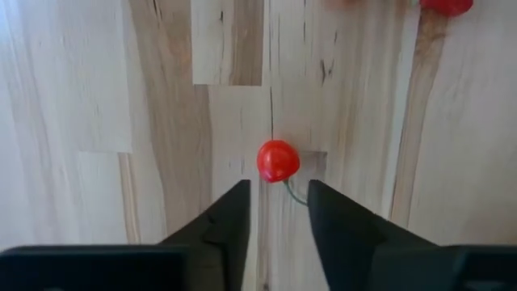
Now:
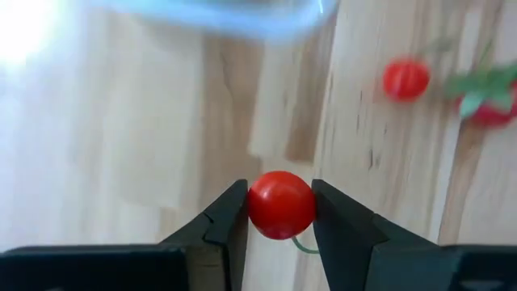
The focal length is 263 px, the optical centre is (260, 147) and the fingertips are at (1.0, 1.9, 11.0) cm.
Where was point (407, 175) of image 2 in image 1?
[364, 82]
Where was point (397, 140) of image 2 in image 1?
[349, 45]
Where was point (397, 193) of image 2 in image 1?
[354, 103]
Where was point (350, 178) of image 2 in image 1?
[303, 93]
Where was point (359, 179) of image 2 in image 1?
[312, 93]
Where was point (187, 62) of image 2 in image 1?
out of view
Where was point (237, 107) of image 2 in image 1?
[170, 30]
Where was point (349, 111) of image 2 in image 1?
[293, 20]
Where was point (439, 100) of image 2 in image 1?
out of view
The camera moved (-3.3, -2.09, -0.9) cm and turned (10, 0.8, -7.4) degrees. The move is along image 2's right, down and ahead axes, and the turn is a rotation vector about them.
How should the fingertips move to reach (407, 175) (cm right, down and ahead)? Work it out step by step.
In image 1: (364, 82)
Lens distortion: small
Without the rotation = (364, 82) rotated by (-10, -0.8, 7.4) degrees = (362, 142)
Shift in x = 362 - 407 = -45 px
Pixels from centre = 362 - 260 = 102 px
Depth = (focal length · move right - pixels from centre · move ahead) / shift = (263 · (-3.3) - 102 · (-0.9)) / (-45) = (-867.9 - (-91.8)) / (-45) = -776.1 / (-45) = 17.2 cm
Right of the camera = (x - centre x) · depth / focal length = (407 - 260) · 17.2 / 263 = 9.6 cm
Down from the camera = (y - centre y) · depth / focal length = (175 - 147) · 17.2 / 263 = 1.8 cm
Offset = (right, down, depth) - fingertips = (9.6, 1.8, 17.2) - (1.0, 1.9, 11.0) = (8.6, -0.1, 6.2) cm
Between the fingers? no
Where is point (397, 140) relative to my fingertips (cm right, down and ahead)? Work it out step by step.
In image 1: (349, 45)
Lens distortion: small
Without the rotation = (349, 45) rotated by (-10, -0.8, 7.4) degrees = (350, 106)
Shift in x = 350 - 397 = -47 px
Pixels from centre = 350 - 260 = 90 px
Depth = (focal length · move right - pixels from centre · move ahead) / shift = (263 · (-3.3) - 90 · (-0.9)) / (-47) = (-867.9 - (-81)) / (-47) = -786.9 / (-47) = 16.7 cm
Right of the camera = (x - centre x) · depth / focal length = (397 - 260) · 16.7 / 263 = 8.7 cm
Down from the camera = (y - centre y) · depth / focal length = (140 - 147) · 16.7 / 263 = -0.4 cm
Offset = (right, down, depth) - fingertips = (8.7, -0.4, 16.7) - (1.0, 1.9, 11.0) = (7.7, -2.3, 5.7) cm
Between the fingers? no
